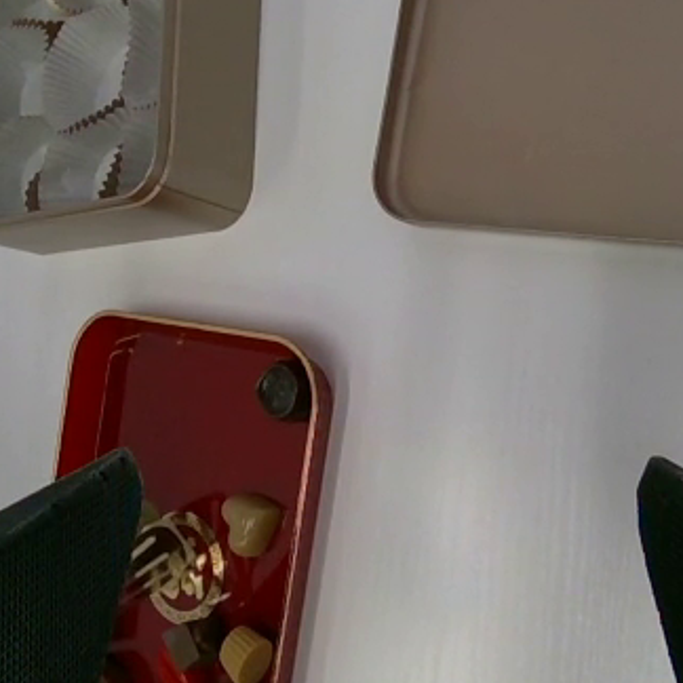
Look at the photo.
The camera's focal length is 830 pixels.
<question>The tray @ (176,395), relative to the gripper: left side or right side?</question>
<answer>Left.</answer>
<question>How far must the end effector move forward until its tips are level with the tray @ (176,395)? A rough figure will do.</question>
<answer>18 centimetres.</answer>
